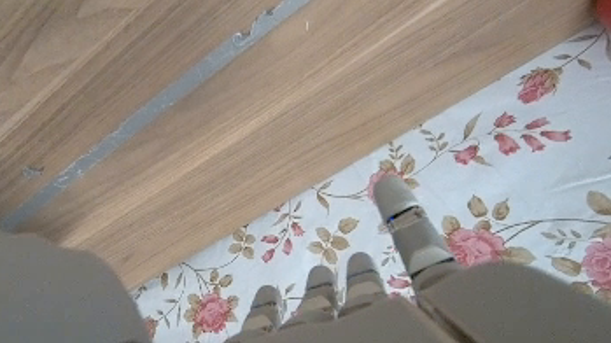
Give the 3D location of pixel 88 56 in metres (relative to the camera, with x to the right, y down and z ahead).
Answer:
(-0.166, -0.083, 0.279)

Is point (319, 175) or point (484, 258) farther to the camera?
point (319, 175)

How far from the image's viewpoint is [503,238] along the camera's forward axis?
487mm

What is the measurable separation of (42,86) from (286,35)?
0.682 feet

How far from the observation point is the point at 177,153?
40.1 cm

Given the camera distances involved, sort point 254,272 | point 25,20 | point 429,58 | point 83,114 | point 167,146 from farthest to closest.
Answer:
point 254,272 > point 429,58 > point 167,146 > point 83,114 > point 25,20

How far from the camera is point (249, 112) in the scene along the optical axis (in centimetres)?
40.7

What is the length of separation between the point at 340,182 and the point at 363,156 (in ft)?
0.140

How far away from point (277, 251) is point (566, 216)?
30.6 centimetres

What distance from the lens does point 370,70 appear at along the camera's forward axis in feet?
1.466

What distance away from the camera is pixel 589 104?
0.525m

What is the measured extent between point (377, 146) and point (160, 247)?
0.320 meters

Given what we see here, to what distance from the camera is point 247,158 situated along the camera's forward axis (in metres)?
0.462

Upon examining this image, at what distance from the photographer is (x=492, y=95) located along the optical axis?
561mm

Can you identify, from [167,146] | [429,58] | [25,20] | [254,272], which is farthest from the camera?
[254,272]

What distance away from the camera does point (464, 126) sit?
1.813 feet

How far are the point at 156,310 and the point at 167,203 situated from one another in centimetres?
21.7

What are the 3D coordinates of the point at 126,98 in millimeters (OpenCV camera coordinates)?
(-156, -60, 323)

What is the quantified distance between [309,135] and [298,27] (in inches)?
5.60

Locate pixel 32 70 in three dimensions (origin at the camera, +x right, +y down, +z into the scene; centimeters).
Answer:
(-20.5, -7.3, 26.3)

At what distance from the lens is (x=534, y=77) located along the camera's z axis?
0.557 m

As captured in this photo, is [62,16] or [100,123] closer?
[62,16]

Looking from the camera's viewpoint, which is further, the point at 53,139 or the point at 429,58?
the point at 429,58
